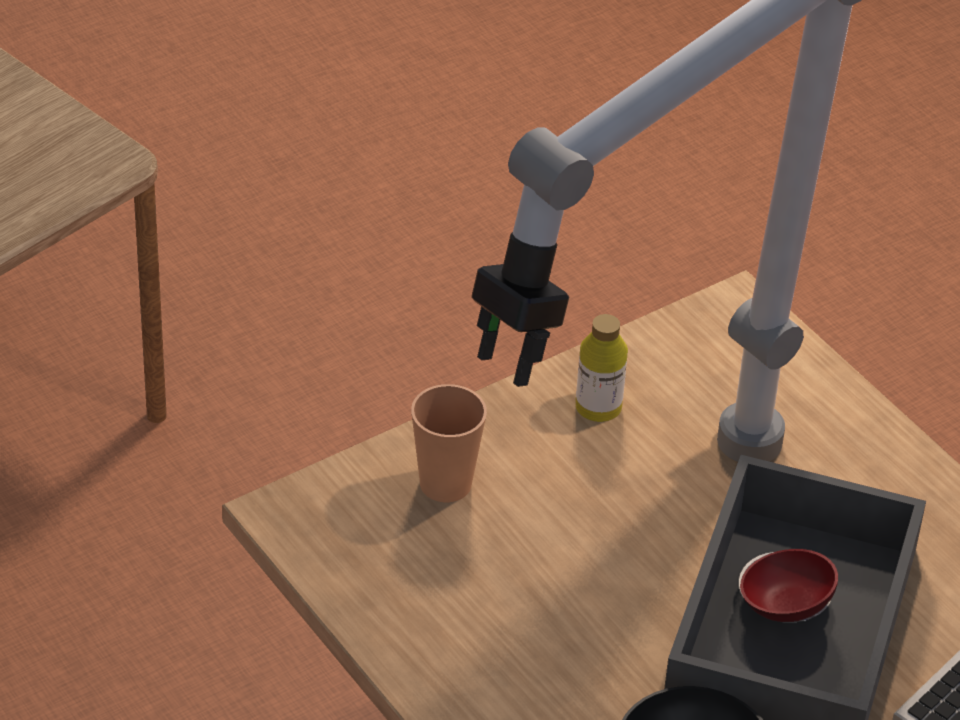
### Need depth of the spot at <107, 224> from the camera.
About 4.30 m.

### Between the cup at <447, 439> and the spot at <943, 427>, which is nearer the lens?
The cup at <447, 439>.

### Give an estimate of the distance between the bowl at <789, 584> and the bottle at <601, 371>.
About 0.32 m.

